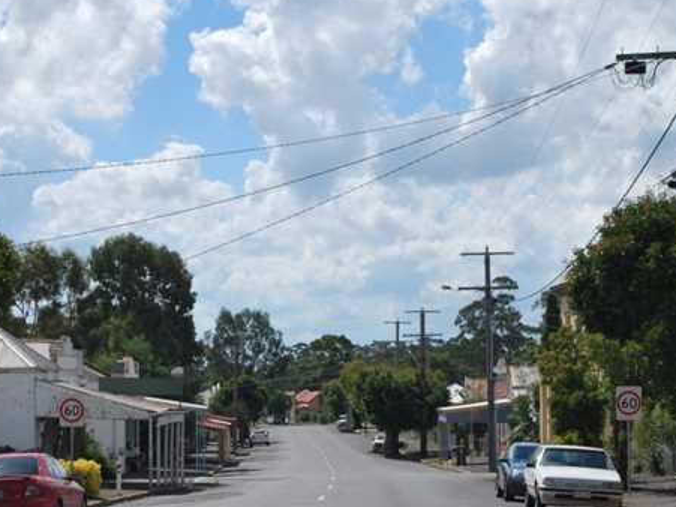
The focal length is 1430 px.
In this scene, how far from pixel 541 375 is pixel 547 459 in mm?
18840

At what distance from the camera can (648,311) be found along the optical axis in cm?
2727

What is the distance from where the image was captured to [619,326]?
2788cm

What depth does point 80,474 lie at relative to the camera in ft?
123

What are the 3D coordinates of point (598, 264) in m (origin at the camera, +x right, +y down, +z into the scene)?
(4.92, 0.22, 27.32)

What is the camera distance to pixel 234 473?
66.5m

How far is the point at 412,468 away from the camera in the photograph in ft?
239

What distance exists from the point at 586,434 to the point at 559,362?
315 centimetres

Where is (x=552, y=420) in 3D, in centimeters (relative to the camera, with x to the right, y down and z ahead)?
(757, 592, 5089)

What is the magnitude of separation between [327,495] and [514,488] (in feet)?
17.1

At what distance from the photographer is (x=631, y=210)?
2770 cm

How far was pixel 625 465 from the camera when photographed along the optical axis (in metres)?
39.1

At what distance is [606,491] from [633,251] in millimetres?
4909

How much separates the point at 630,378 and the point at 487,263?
77.1 ft

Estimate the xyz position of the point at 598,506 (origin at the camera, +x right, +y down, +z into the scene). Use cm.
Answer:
(519, 503, 2861)

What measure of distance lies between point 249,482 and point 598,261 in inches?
1076

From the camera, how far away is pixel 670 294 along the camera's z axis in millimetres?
26878

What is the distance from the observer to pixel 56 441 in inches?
1866
